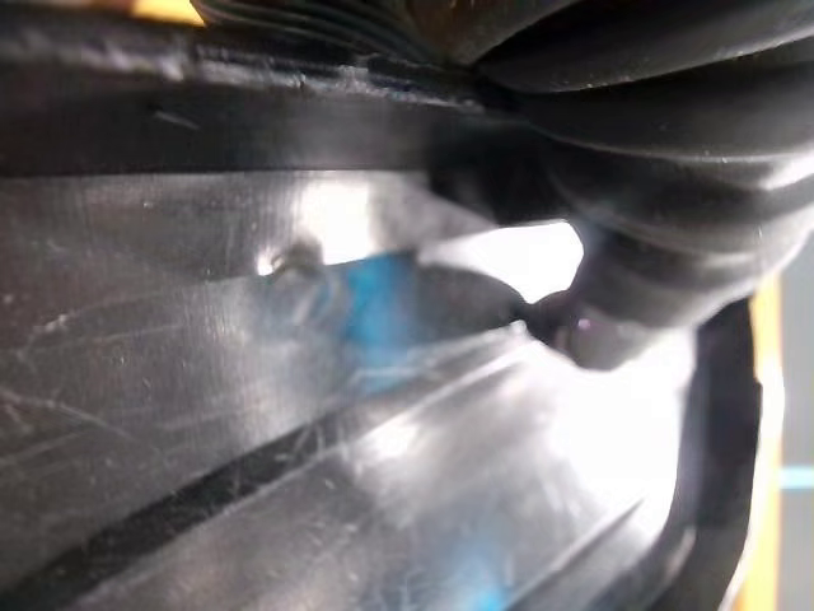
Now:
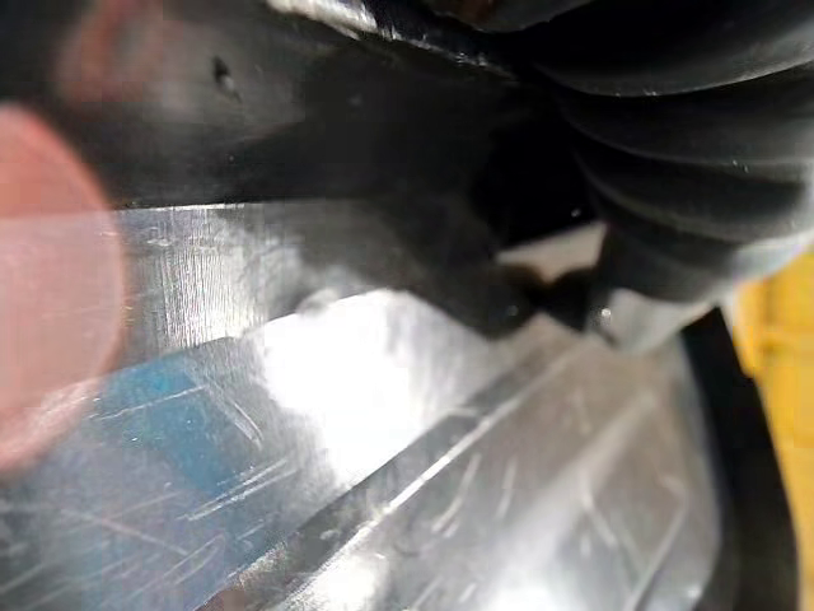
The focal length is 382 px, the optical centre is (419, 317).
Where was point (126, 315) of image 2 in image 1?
[246, 345]
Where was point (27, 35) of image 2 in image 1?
on the gripper
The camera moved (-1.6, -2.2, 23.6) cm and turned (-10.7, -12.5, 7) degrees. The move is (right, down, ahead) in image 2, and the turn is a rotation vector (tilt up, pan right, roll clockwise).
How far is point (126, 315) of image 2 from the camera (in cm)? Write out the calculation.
Match in image 1: (246, 345)
Lens distortion: small
Corrected for the turn = (246, 345) rotated by (10.7, 12.5, -7) degrees = (339, 288)
Parallax in x = 339 - 126 = 213 px
Pixels from centre = 339 - 419 = -80 px
Depth = (focal length · move right - pixels from centre · move ahead) / parallax = (382 · (-1.6) - (-80) · 23.6) / 213 = (-611.2 - (-1888)) / 213 = 1276.8 / 213 = 6.0 cm
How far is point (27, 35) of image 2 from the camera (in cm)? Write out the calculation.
Match in image 1: it moves with the camera, so can't triangulate
Depth by eye ≈ 3.7 cm
